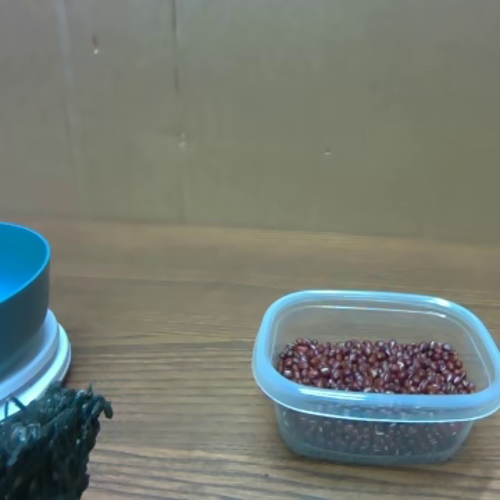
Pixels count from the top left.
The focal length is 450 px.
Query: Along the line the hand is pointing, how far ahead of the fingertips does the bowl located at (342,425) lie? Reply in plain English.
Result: 12.6cm from the fingertips.
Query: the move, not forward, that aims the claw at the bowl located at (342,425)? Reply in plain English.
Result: You'd go 1.3cm to the right and 13.4cm down.
